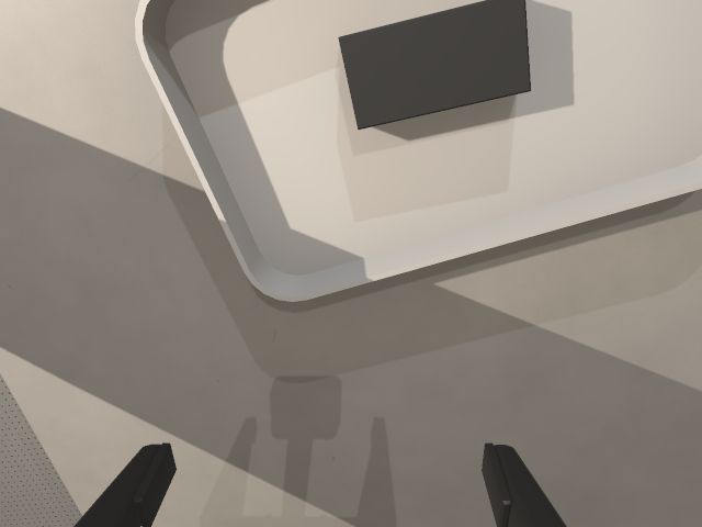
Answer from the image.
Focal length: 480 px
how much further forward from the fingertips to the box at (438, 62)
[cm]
~12.9 centimetres
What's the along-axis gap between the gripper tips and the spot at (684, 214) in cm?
~15.3 centimetres
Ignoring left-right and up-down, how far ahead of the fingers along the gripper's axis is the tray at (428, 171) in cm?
~15.0 centimetres
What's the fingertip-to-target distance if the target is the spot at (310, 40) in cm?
~17.3 centimetres
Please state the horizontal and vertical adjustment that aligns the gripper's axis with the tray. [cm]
Right by 3.9 centimetres, up by 2.8 centimetres
